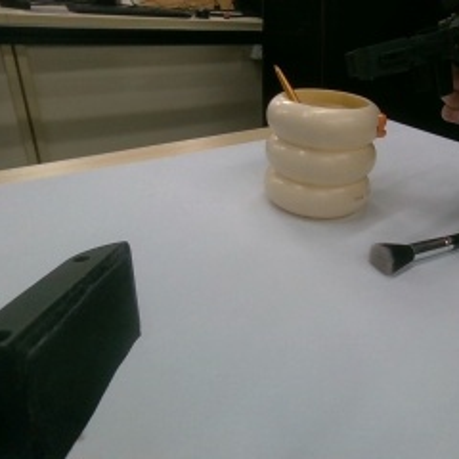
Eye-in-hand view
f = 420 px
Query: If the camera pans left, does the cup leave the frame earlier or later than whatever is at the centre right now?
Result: Earlier.
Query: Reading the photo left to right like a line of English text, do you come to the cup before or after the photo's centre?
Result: After.
